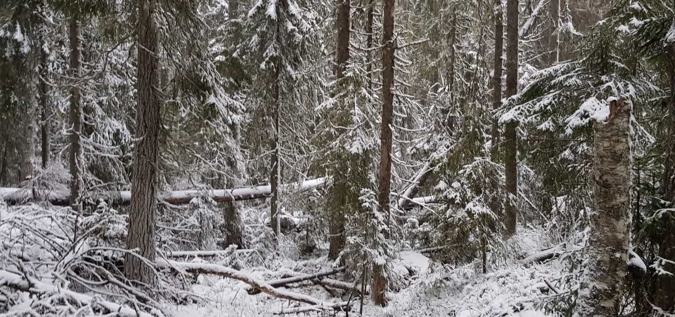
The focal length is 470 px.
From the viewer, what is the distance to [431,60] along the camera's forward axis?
14.7 meters

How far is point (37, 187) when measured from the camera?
11387 mm

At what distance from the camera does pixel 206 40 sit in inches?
343

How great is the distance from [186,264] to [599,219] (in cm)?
660

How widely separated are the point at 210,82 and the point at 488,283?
596 cm

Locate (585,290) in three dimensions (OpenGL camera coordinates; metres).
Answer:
(2.05, -1.09, -3.83)

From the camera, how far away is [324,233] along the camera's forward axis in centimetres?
1409

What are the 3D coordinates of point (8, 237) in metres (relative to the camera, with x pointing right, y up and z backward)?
(-4.32, -1.04, -6.67)

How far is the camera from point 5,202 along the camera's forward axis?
10321mm

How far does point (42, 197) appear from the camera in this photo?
11221mm

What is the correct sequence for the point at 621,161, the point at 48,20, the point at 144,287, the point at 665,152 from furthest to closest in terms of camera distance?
the point at 48,20
the point at 144,287
the point at 665,152
the point at 621,161

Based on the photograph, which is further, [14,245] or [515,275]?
[515,275]

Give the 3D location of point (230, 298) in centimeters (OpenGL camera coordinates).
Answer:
(-194, -256, -898)

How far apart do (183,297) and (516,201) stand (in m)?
7.46

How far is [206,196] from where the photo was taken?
40.6ft

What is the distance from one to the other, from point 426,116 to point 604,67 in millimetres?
8246

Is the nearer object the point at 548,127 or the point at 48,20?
the point at 548,127

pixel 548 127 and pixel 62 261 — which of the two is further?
pixel 548 127

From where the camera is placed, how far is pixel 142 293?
598 cm

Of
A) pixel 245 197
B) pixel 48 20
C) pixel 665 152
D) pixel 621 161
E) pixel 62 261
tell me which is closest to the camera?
pixel 621 161

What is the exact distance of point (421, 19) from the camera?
629 inches

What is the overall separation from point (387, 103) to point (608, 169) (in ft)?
18.5

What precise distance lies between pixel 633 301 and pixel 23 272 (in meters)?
5.93
